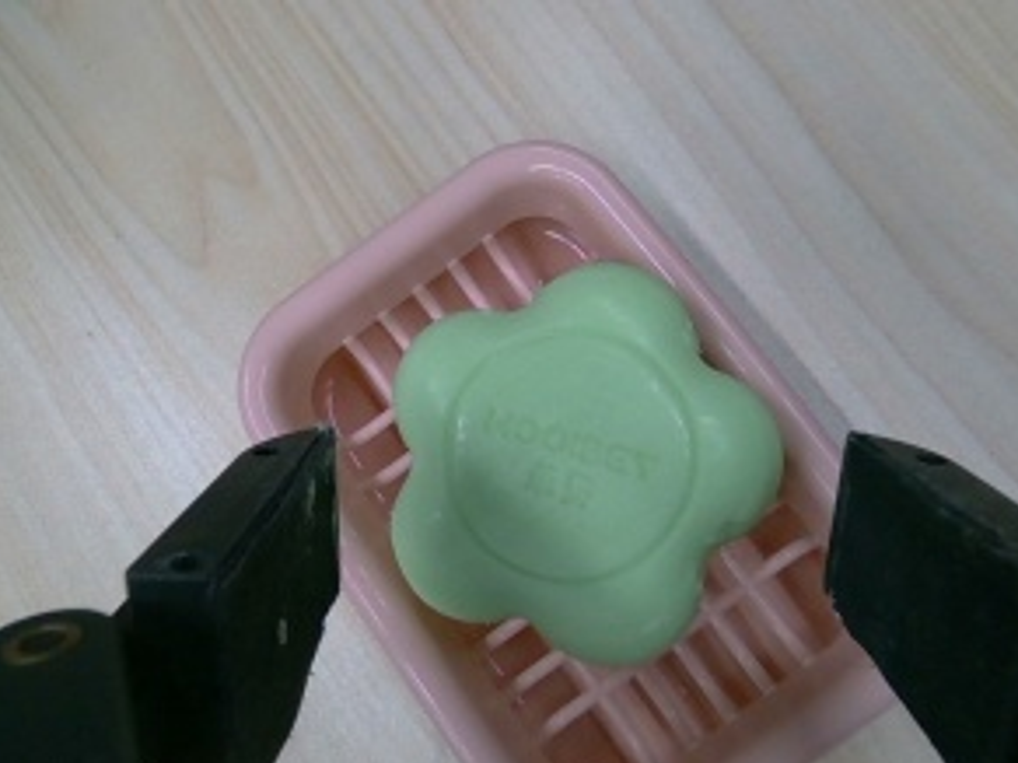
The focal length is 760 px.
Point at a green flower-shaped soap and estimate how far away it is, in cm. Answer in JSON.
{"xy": [599, 453], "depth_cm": 11.7}
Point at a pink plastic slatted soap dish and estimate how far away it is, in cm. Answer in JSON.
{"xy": [606, 750], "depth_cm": 14.3}
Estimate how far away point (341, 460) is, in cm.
14.5
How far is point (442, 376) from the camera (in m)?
0.124
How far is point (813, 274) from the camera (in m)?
0.168
